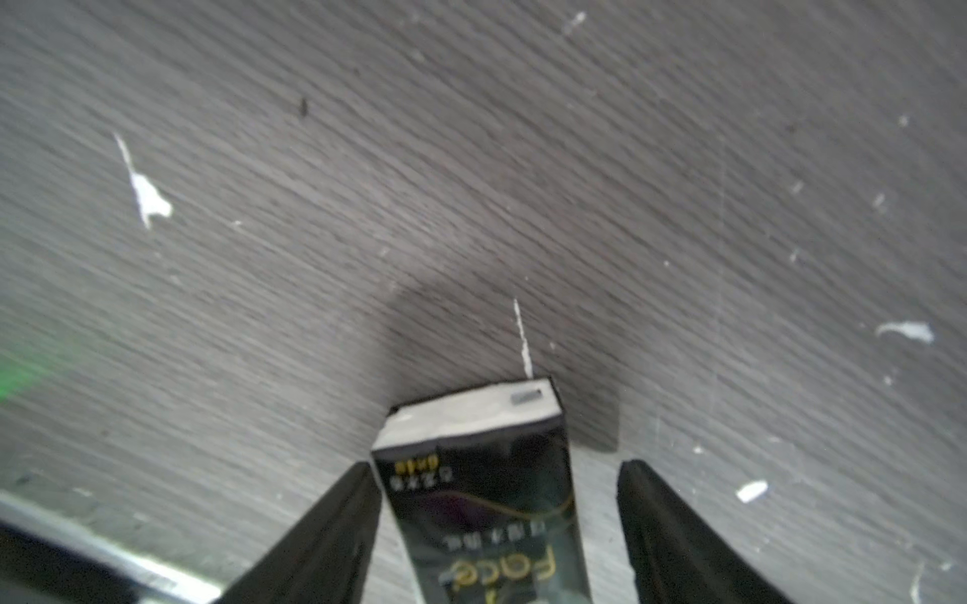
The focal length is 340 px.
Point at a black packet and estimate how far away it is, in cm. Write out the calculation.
Location: (471, 456)
Edges: (394, 515), (573, 489)
Size in pixels = √((573 - 394)² + (515 - 489)²) = 181 px
True size ≈ 4.3 cm
Depth = focal length × true size / size in pixels = 340 × 4.3 / 181 = 8.1 cm
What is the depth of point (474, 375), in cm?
9.6
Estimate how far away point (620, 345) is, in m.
0.094
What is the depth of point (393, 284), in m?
0.089
